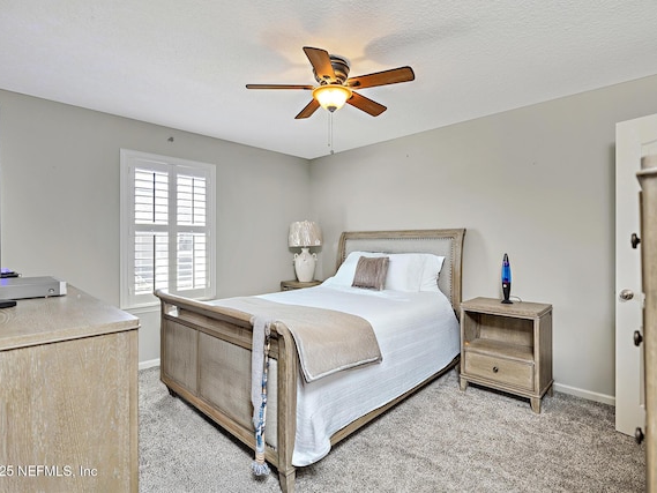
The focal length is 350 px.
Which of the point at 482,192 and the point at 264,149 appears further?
the point at 264,149

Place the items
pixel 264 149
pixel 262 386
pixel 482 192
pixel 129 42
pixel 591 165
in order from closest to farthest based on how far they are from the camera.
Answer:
pixel 262 386 → pixel 129 42 → pixel 591 165 → pixel 482 192 → pixel 264 149

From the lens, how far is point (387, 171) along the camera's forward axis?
421cm

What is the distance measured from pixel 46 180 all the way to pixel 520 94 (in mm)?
4039

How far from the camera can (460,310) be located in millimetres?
3149

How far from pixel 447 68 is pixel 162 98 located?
231cm

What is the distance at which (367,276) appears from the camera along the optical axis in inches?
143

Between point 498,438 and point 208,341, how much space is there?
6.51ft

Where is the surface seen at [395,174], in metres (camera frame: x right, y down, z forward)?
(0.79, -0.84, 4.13)

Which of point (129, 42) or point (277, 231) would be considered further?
point (277, 231)

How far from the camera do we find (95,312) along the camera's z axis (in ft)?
4.02

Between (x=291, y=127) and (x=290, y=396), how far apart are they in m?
2.80

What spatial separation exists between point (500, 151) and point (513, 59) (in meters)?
1.12

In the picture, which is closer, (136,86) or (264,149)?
(136,86)

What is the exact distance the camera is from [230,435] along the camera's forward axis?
232 centimetres

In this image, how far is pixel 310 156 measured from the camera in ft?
16.4

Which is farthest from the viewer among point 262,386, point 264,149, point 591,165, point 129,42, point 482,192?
point 264,149

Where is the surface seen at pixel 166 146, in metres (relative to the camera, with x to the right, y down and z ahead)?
(-1.70, -1.06, 3.80)

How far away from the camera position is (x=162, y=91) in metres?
2.90

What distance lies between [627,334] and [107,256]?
4.27m

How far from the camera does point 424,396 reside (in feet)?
9.35

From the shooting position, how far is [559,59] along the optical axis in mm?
2297

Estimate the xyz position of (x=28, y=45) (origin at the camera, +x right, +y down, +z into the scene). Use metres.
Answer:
(-1.84, -1.23, 2.24)
